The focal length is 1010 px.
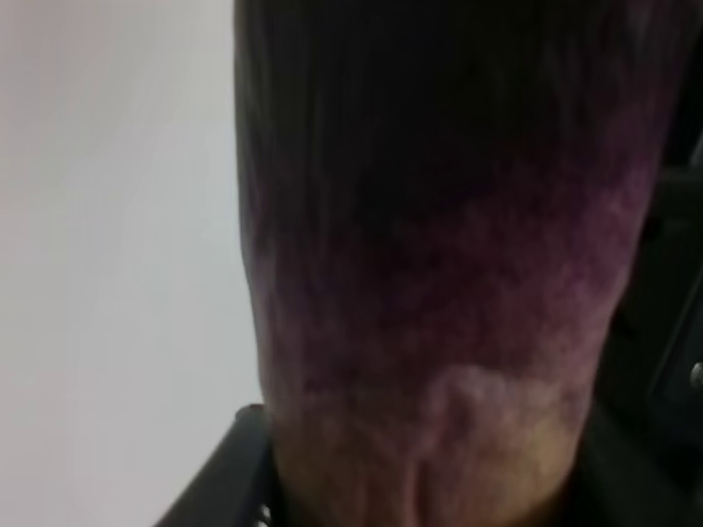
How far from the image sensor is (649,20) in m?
0.072

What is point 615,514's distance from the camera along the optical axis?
0.288ft

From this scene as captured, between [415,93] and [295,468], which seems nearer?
[415,93]

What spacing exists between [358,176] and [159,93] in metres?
0.202

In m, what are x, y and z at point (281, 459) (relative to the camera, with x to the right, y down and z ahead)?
(-0.007, 0.019, 0.097)

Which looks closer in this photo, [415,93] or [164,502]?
[415,93]

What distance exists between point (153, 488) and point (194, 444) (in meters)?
0.016

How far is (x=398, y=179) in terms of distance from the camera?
77mm

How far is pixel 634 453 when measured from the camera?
10.1 cm

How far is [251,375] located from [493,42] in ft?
0.795

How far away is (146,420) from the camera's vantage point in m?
0.288

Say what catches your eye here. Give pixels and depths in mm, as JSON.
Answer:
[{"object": "eggplant", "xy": [466, 173], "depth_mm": 76}]

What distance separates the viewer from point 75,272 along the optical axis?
268 millimetres

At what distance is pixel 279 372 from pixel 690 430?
0.830ft

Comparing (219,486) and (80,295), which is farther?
(80,295)

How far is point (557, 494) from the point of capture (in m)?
0.094

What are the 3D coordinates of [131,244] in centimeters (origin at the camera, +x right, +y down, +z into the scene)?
(-5.9, -0.5, 27.5)

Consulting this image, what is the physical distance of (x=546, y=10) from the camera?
7.0 centimetres
